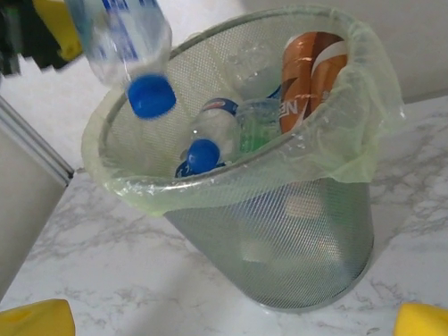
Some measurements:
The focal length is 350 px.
The gap from the gripper tips to the bin at pixel [304, 236] is around 240 millimetres.
